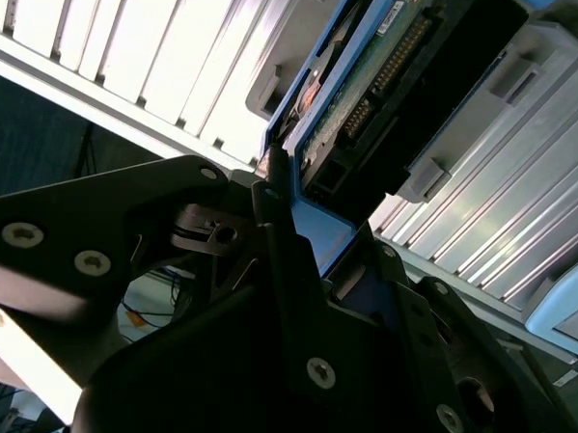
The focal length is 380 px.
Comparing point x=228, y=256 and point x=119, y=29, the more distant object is point x=119, y=29.
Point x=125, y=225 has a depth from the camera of 0.084 metres.
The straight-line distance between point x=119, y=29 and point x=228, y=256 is 0.295 metres.
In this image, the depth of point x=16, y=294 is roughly 0.065 metres.
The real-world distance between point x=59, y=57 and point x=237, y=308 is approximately 0.354 metres.
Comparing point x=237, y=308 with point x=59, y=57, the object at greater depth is point x=59, y=57.
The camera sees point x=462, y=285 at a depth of 0.471 metres.
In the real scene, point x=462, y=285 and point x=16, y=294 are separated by 0.488 metres, point to point.
